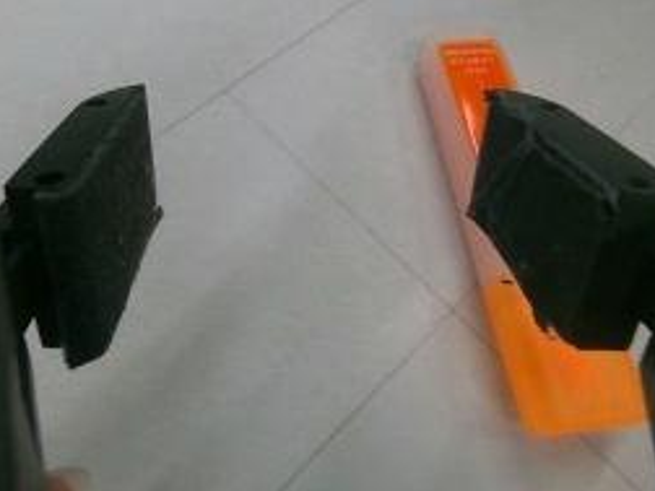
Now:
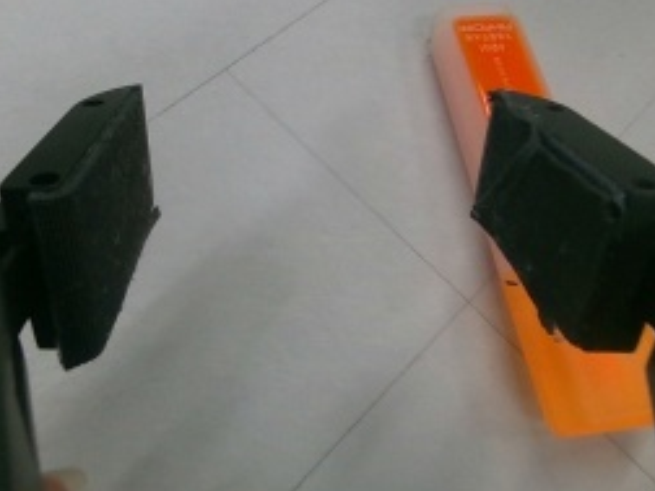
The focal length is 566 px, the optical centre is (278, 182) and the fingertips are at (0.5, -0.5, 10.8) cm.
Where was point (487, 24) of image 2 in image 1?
[470, 48]
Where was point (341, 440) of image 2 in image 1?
[330, 440]
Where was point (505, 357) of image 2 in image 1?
[486, 361]
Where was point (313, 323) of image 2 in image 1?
[305, 330]
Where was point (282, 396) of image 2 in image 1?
[274, 398]
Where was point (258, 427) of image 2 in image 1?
[251, 427]
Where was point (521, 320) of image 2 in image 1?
[503, 325]
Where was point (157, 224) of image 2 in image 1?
[159, 226]
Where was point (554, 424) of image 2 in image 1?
[531, 425]
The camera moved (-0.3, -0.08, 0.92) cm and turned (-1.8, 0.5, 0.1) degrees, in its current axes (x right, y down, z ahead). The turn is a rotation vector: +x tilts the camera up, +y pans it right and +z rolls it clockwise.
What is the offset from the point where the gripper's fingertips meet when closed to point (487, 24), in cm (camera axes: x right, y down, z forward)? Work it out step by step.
In image 1: (470, 48)
Lens distortion: small
Corrected for the turn = (470, 48) rotated by (1.8, -0.5, -0.1) degrees = (466, 29)
Shift in x = 466 - 487 = -21 px
Pixels from centre = 466 - 278 = 188 px
Depth = (focal length × move right - pixels from centre × move ahead) / shift = (566 × (-0.3) - 188 × 0.92) / (-21) = (-169.8 - 172.96) / (-21) = -342.76 / (-21) = 16.3 cm
Right of the camera = (x - centre x) × depth / focal length = (487 - 278) × 16.3 / 566 = 6.0 cm
Down from the camera = (y - centre y) × depth / focal length = (24 - 182) × 16.3 / 566 = -4.6 cm
From the fingertips = (right, down, depth) - fingertips = (6.0, -4.6, 16.3) - (0.5, -0.5, 10.8) = (5.5, -4.1, 5.5) cm
Between the fingers? no
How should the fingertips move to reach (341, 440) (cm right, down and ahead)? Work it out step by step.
In image 1: (330, 440)
Lens distortion: small
Corrected for the turn = (330, 440) rotated by (1.8, -0.5, -0.1) degrees = (325, 419)
Shift in y = 419 - 440 = -21 px
Pixels from centre = 419 - 182 = 237 px
Depth = (focal length × move down - pixels from centre × move ahead) / shift = (566 × (-0.08) - 237 × 0.92) / (-21) = (-45.28 - 218.04) / (-21) = -263.32 / (-21) = 12.5 cm
Right of the camera = (x - centre x) × depth / focal length = (341 - 278) × 12.5 / 566 = 1.4 cm
Down from the camera = (y - centre y) × depth / focal length = (440 - 182) × 12.5 / 566 = 5.7 cm
From the fingertips = (right, down, depth) - fingertips = (1.4, 5.7, 12.5) - (0.5, -0.5, 10.8) = (0.9, 6.2, 1.7) cm
Between the fingers? no
